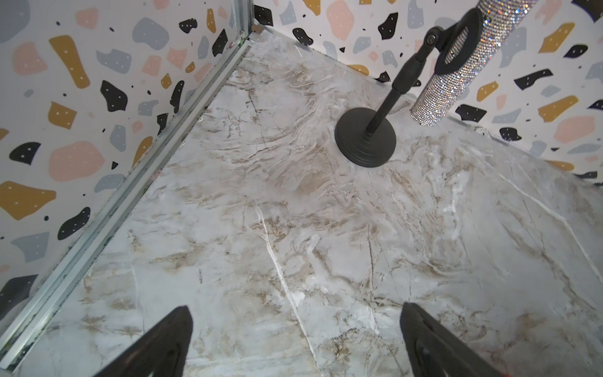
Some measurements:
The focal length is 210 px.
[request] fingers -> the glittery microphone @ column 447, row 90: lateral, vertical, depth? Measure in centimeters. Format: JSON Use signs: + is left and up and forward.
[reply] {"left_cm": -17.1, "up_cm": 8.2, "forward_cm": 20.0}
